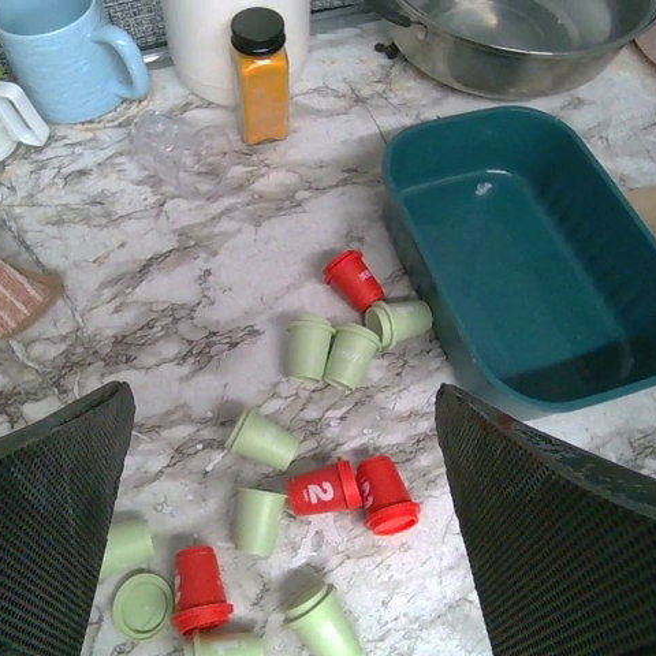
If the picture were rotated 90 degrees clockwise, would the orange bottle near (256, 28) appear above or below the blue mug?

Below.

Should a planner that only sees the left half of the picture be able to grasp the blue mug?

Yes.

